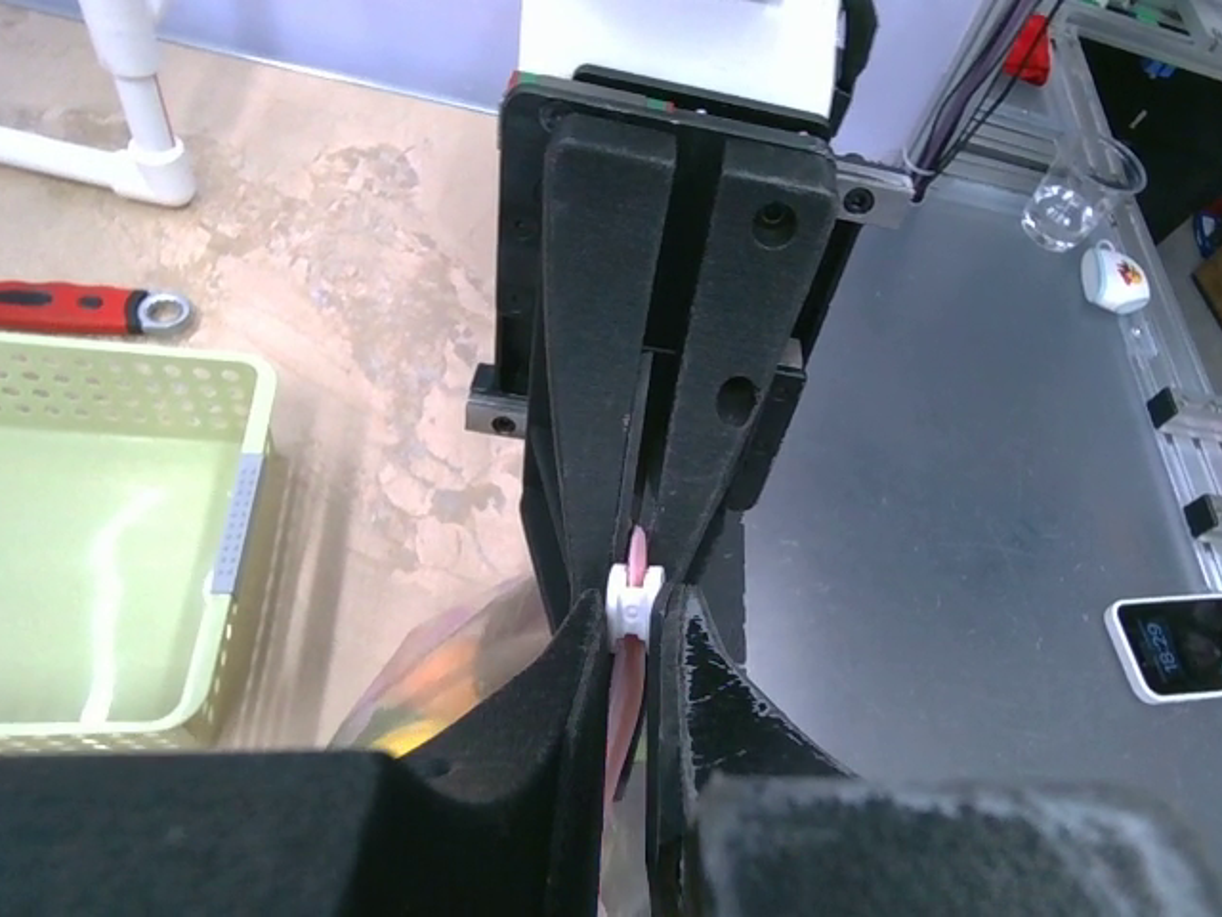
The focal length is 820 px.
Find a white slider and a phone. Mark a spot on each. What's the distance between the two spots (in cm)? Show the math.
White slider: pixel (629, 600), depth ≈ 14.2 cm
Phone: pixel (1201, 644), depth ≈ 61.6 cm
Gap across the image ≈ 41.3 cm
Depth gap = 61.6 - 14.2 = 47.4 cm
Total distance = √(gap across the image² + depth gap²) = √(41.3² + 47.4²) = 62.9 cm
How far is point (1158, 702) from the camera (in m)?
0.58
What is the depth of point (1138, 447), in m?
0.73
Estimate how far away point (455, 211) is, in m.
0.67
